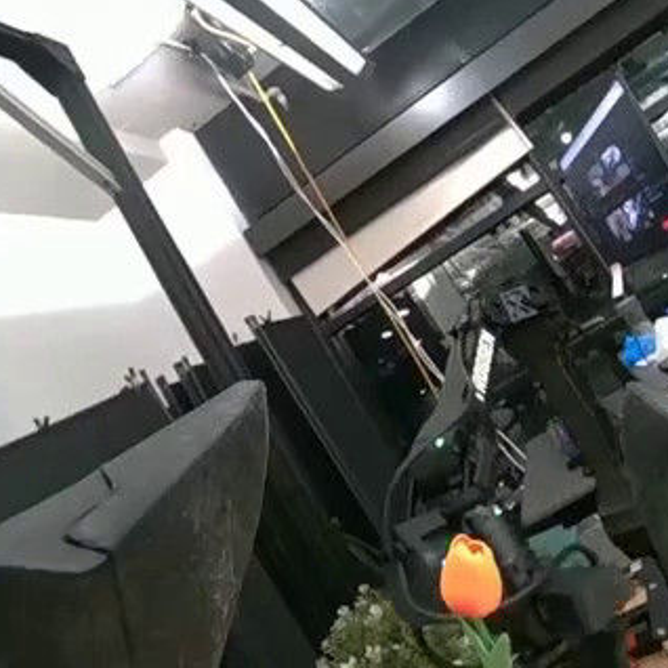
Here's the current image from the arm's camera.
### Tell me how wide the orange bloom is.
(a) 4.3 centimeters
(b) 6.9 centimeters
a

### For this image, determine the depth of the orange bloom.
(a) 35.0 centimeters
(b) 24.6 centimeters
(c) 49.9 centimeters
c

